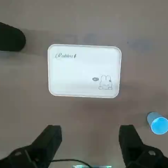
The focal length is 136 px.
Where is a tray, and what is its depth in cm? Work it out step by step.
Location: (84, 70)
Edges: (47, 69), (120, 72)
Size in pixels = √((120 - 47)² + (72 - 69)²) = 73 px
True size ≈ 31.3 cm
Depth = focal length · true size / size in pixels = 136 · 31.3 / 73 = 58.3 cm
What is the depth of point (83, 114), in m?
0.63
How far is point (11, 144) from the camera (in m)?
0.66
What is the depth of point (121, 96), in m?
0.61
